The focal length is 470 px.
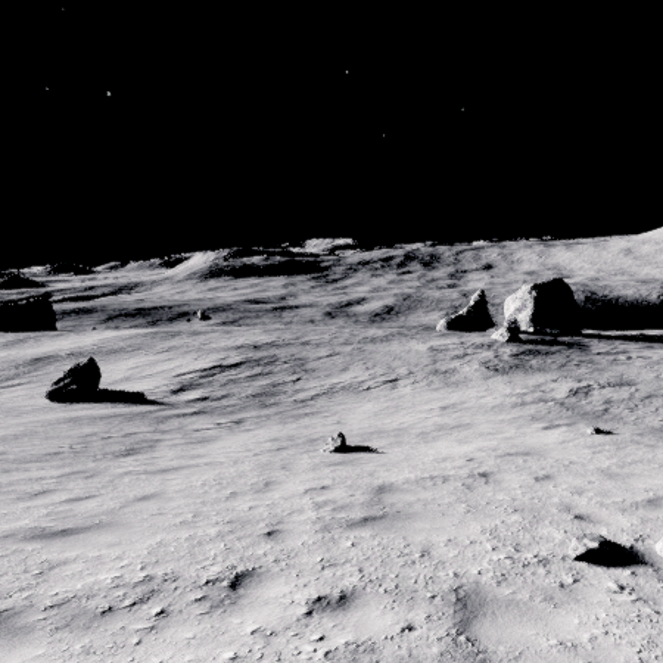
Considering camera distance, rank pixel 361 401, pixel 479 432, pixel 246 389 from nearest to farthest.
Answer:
pixel 479 432 < pixel 361 401 < pixel 246 389

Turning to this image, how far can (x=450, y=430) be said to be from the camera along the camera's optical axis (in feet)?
49.2

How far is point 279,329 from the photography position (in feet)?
197

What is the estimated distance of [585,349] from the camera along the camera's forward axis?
36011 millimetres

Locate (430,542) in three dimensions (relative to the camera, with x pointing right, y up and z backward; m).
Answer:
(1.17, -2.51, -5.84)

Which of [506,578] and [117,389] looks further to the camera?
[117,389]

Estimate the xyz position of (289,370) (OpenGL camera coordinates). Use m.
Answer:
(-2.79, -2.55, -31.07)

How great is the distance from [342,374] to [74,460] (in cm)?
1810

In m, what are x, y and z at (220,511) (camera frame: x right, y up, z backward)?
(-1.70, -2.73, -7.32)

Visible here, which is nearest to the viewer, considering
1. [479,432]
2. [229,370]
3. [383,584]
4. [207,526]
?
[383,584]

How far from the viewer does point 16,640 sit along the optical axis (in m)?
3.83

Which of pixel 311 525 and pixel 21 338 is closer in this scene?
pixel 311 525

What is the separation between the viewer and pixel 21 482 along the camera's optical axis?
9.63 m

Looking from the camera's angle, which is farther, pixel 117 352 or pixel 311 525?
pixel 117 352

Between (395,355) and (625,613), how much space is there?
100ft

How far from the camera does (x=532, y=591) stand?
449cm

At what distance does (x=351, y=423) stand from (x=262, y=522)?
10519 millimetres

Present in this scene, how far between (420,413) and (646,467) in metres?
9.58

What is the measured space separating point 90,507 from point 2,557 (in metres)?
2.17

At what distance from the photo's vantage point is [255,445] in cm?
1401

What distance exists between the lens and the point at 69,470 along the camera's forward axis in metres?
10.8

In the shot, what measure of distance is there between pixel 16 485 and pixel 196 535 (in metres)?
5.44

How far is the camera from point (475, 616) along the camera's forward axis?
160 inches
